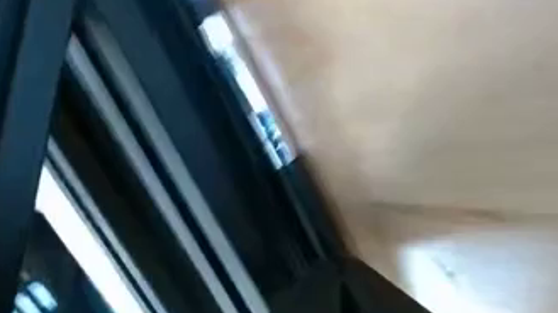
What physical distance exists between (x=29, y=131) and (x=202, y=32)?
0.116ft

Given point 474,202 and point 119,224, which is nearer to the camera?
point 474,202

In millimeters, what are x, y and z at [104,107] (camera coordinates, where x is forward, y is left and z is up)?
(107, 34, 10)

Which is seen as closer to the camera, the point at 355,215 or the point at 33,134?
the point at 33,134

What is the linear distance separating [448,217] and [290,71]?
0.120 ft

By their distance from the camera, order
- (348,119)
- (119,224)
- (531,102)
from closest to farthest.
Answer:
(531,102), (348,119), (119,224)

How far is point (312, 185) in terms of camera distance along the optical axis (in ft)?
0.36

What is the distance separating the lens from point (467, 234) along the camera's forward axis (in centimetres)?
9.2

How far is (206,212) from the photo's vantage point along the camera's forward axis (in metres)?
0.10

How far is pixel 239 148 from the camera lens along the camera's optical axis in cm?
10.5

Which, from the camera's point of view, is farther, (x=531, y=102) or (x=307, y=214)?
(x=307, y=214)

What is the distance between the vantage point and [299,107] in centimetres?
10.0

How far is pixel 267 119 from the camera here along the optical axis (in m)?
0.11

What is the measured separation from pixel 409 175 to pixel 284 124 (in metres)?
0.03

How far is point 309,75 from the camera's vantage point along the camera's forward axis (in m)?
0.10

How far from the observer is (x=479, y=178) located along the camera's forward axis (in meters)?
0.08

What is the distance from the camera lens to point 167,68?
96 millimetres

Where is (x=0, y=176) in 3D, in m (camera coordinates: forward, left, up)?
(0.081, 0.041, -0.003)

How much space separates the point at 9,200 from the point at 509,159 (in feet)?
0.24

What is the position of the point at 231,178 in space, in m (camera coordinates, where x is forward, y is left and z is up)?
(0.105, 0.009, -0.004)

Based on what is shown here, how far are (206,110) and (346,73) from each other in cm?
2.7

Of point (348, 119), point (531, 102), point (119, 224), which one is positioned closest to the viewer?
point (531, 102)

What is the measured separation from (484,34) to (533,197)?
25 mm
